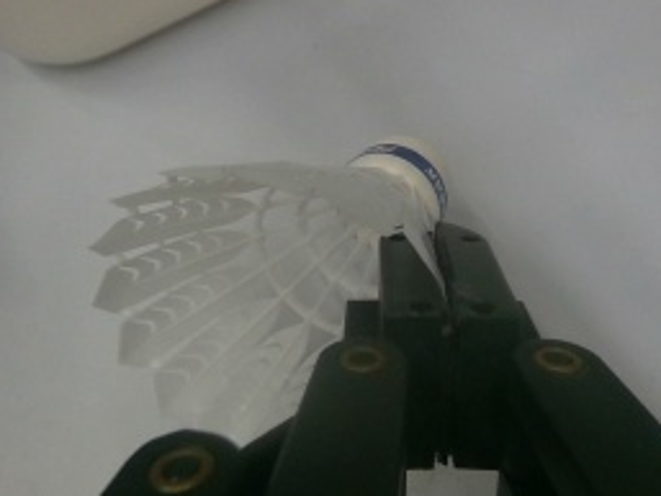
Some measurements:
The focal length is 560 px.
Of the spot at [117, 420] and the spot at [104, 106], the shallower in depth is the spot at [117, 420].
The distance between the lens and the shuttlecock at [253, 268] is 16 cm.
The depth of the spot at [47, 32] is 17 cm.
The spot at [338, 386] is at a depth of 7 cm.
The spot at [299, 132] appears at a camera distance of 18 cm.
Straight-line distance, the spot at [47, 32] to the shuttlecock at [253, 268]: 9 cm.
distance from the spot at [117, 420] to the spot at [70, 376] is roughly 2 cm
